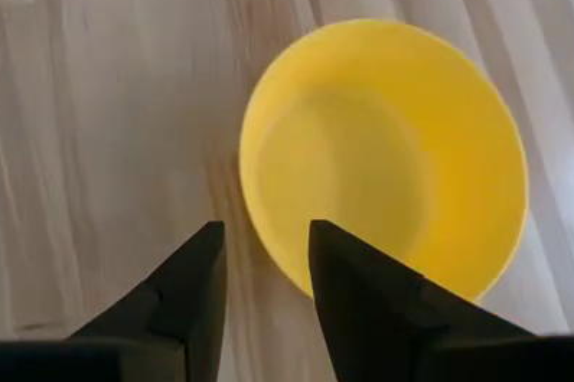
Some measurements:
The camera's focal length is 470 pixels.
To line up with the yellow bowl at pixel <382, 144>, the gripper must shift right.
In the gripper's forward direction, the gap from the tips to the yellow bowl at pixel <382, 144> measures 11.8 centimetres.
